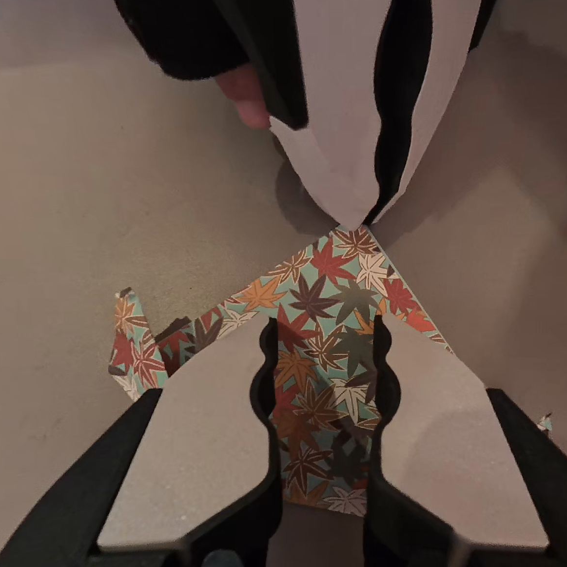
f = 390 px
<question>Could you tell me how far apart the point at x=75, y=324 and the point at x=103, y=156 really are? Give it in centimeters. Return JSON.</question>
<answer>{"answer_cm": 6.7}</answer>
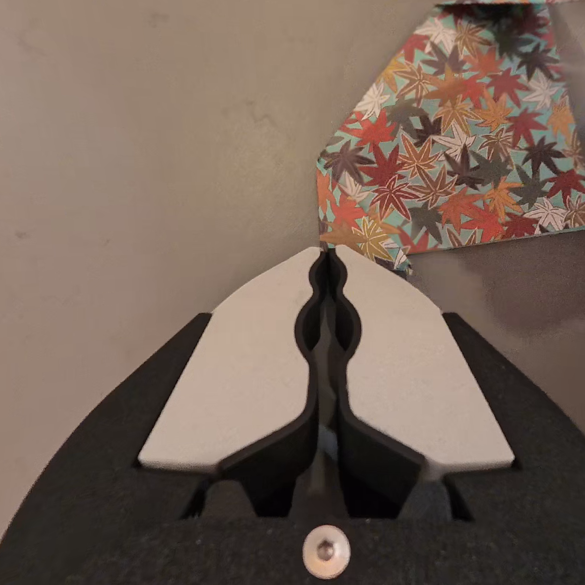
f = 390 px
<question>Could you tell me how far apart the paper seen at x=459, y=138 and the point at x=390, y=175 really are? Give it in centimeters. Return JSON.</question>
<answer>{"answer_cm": 3.3}</answer>
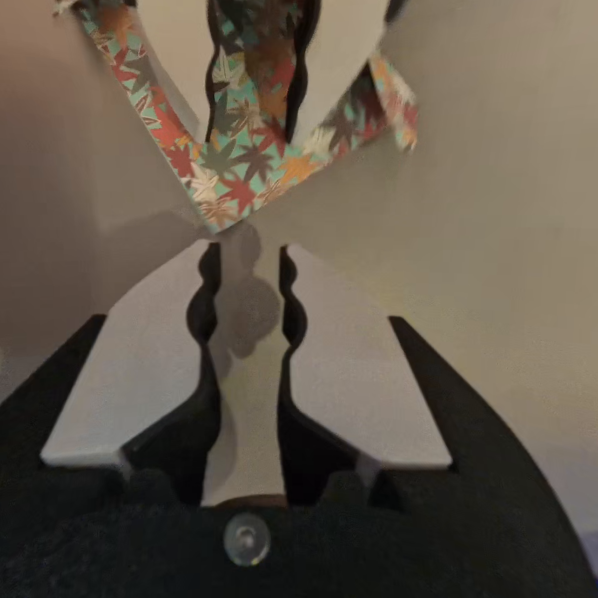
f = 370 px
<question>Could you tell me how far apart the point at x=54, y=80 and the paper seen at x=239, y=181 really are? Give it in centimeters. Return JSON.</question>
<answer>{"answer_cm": 8.7}</answer>
